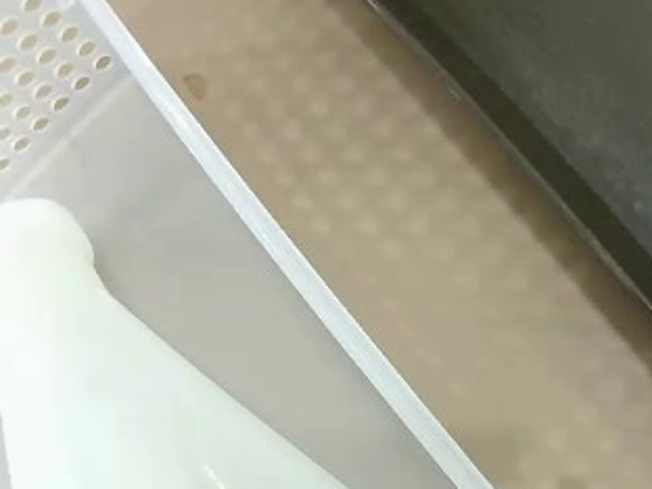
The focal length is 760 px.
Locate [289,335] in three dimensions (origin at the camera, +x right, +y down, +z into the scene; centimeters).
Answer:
(-1.3, 3.1, 25.7)

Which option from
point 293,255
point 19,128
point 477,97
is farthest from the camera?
point 19,128

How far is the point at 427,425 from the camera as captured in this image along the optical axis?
16.6cm

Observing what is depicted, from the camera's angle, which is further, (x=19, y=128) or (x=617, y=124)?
(x=19, y=128)

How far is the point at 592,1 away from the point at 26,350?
0.234 metres

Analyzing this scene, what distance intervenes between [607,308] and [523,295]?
28 mm

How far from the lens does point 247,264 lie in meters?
0.266

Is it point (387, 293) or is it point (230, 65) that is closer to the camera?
point (387, 293)

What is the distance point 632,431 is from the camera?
0.221 metres

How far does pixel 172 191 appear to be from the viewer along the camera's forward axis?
0.281 m

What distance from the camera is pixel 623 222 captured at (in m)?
0.231

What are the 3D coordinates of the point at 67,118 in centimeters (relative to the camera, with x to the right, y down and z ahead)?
(-10.5, -5.2, 29.4)

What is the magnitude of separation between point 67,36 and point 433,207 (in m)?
0.145

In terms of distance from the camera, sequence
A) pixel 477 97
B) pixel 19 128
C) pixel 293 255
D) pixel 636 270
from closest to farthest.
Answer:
1. pixel 293 255
2. pixel 636 270
3. pixel 477 97
4. pixel 19 128

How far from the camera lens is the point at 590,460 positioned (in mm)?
222

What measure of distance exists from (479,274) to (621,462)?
0.252 feet

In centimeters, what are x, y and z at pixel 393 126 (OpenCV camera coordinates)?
(2.3, -4.2, 26.5)

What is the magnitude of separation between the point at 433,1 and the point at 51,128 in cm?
15.7

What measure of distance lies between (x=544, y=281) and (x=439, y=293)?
0.113ft

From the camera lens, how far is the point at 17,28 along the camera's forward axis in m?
0.244

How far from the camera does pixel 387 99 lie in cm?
26.8

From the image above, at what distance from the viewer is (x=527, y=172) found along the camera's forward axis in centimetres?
23.4
